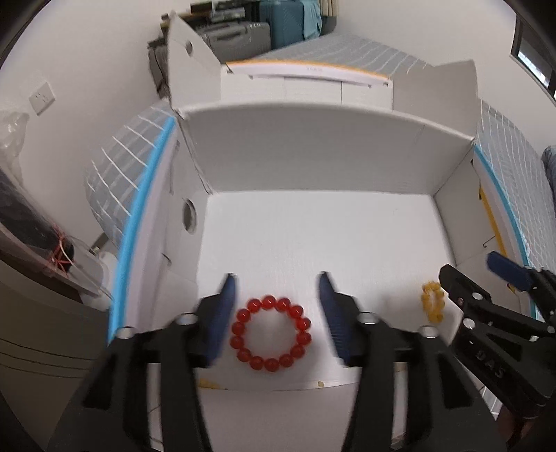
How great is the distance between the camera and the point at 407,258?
0.715ft

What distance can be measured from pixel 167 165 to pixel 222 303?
113 millimetres

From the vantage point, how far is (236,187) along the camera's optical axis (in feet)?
0.81

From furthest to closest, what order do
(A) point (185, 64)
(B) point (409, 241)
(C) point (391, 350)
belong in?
(B) point (409, 241) > (A) point (185, 64) > (C) point (391, 350)

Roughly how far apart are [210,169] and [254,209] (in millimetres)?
68

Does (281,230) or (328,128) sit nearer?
(328,128)

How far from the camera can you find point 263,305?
188 millimetres

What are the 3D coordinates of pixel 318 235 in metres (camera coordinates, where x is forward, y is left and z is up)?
(0.231, -0.046, -0.007)

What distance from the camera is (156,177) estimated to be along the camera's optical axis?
12.8cm

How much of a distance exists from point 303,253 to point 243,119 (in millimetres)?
144

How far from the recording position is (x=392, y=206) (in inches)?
9.87

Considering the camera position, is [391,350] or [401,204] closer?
[391,350]

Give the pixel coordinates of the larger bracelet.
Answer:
(270, 333)

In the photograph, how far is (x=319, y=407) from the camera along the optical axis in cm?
14.9

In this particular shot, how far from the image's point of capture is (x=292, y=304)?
196 millimetres

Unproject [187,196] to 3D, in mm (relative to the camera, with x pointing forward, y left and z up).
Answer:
(193, 86, 30)

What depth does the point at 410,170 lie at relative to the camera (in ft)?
0.72

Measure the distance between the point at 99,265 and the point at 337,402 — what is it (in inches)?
38.93
